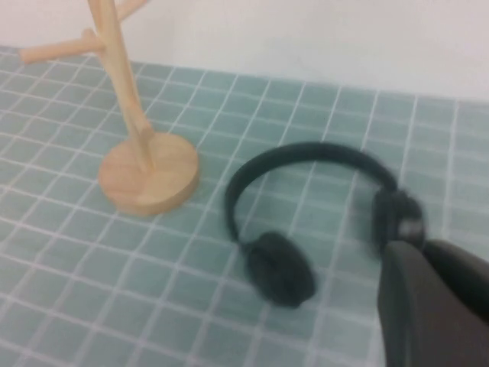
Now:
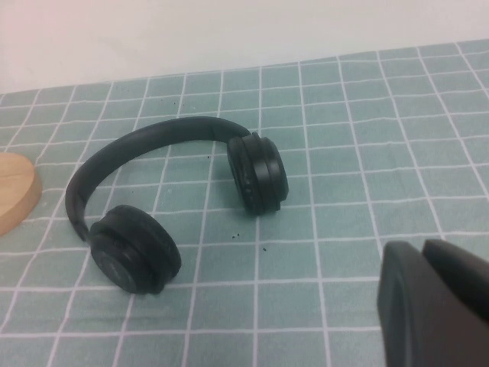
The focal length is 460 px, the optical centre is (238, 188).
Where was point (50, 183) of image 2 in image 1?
[207, 172]
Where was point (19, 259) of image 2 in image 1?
[179, 238]
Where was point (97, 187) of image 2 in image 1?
[246, 188]
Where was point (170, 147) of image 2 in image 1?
[314, 162]
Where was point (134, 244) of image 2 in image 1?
[285, 270]
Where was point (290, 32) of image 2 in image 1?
[456, 72]
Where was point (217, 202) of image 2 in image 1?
[350, 235]
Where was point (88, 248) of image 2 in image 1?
[235, 245]
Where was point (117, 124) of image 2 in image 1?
[269, 126]
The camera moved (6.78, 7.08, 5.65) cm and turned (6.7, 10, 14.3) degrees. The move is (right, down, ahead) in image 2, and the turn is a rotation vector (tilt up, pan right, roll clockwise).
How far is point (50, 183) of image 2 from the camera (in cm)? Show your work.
Match in image 1: (207, 172)
Lens distortion: small
Corrected for the turn = (207, 172) rotated by (-6.7, -10, -14.3) degrees = (129, 244)
Disparity in x = 129 - 50 = 79 px
Pixels from centre = 129 - 238 = -109 px
Depth = (focal length × move right - pixels from centre × move ahead) / disparity = (460 × 6.78 - (-109) × 5.65) / 79 = (3118.8 - (-615.85)) / 79 = 3734.65 / 79 = 47.3 cm
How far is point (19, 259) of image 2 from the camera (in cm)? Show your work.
Match in image 1: (179, 238)
Lens distortion: small
Corrected for the turn = (179, 238) rotated by (-6.7, -10, -14.3) degrees = (115, 320)
Disparity in x = 115 - 19 = 96 px
Pixels from centre = 115 - 238 = -123 px
Depth = (focal length × move right - pixels from centre × move ahead) / disparity = (460 × 6.78 - (-123) × 5.65) / 96 = (3118.8 - (-694.95)) / 96 = 3813.75 / 96 = 39.7 cm
